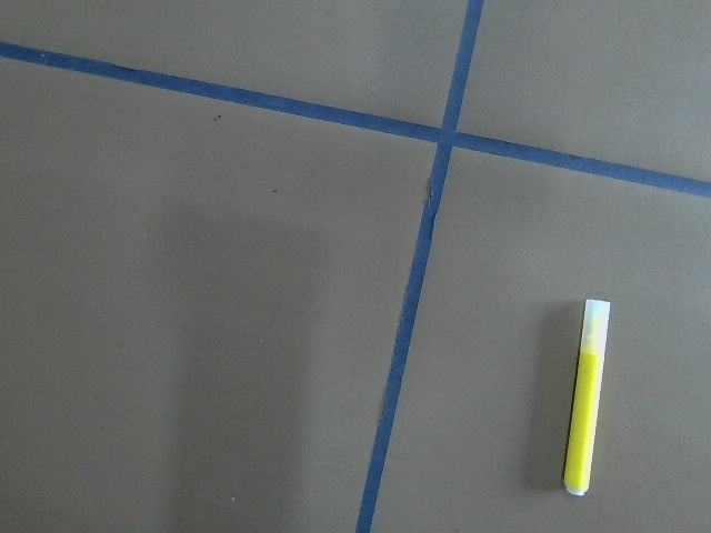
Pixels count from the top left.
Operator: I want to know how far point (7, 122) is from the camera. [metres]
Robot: About 0.36 metres
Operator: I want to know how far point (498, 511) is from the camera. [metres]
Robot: About 0.36 metres
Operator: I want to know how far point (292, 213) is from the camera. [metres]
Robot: About 0.36 metres
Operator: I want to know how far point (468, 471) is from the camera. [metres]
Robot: About 0.36 metres
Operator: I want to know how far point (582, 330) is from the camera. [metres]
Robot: About 0.36 metres
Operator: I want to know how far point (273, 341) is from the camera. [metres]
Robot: About 0.36 metres
